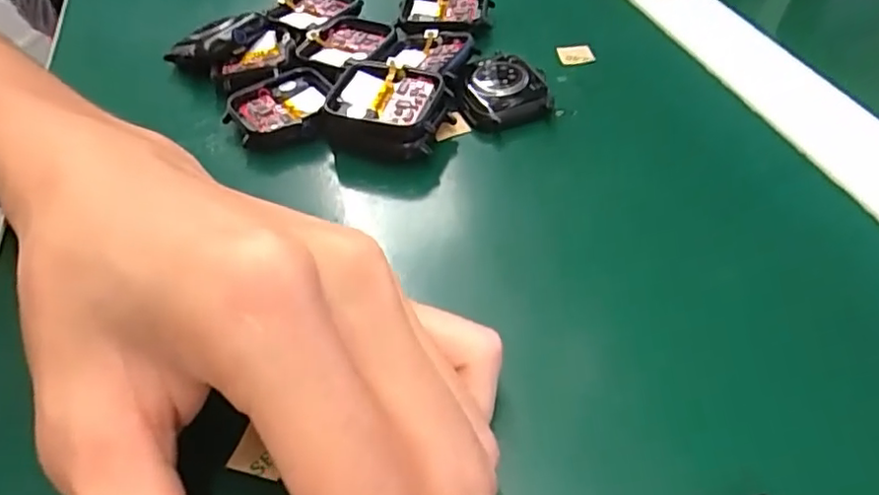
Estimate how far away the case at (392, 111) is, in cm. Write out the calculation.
Edges: (321, 112), (448, 112)
Actual size ≈ 5.0 cm
Size in pixels = 448 - 321 = 127 px
Focal length ≈ 630 px
Distance = focal length * actual size / size in pixels = 630 * 5.0 / 127 = 24.8 cm
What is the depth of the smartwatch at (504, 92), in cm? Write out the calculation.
Edges: (456, 94), (551, 94)
Actual size ≈ 4.1 cm
Size in pixels = 551 - 456 = 95 px
Distance = focal length * actual size / size in pixels = 630 * 4.1 / 95 = 27.2 cm
